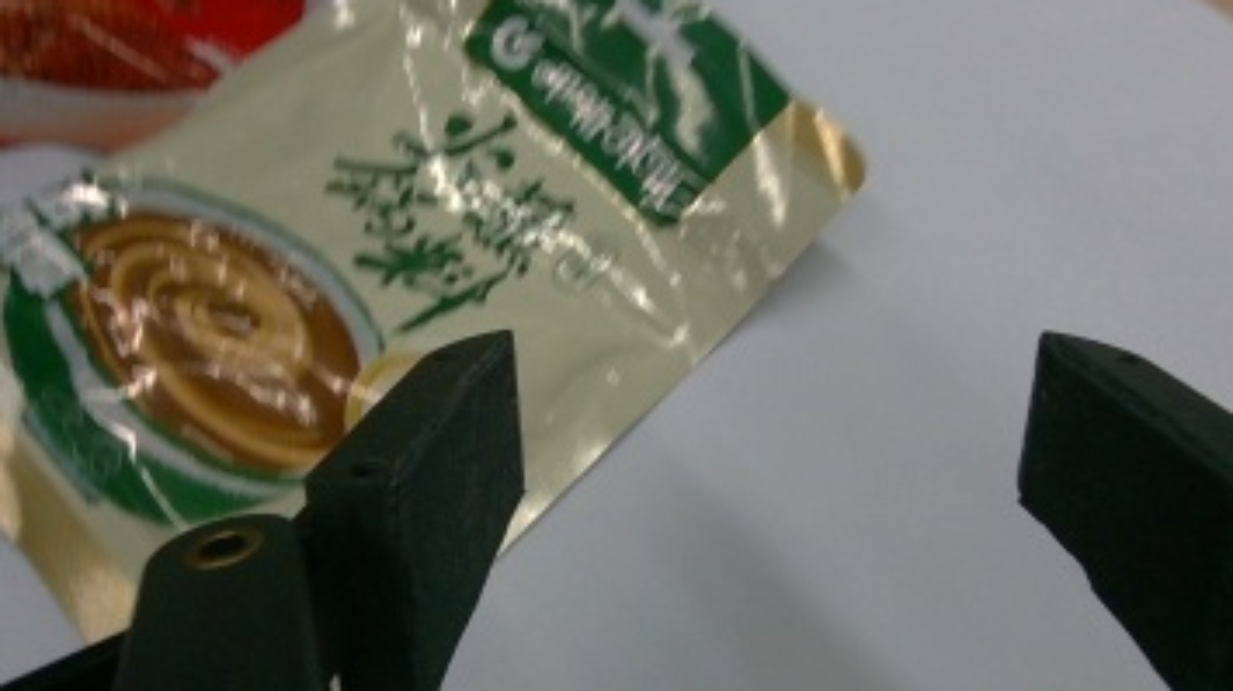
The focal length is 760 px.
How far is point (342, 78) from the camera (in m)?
0.173
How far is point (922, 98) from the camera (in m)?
0.248
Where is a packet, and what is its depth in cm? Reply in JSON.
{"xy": [512, 151], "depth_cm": 18.1}
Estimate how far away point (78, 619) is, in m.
0.122
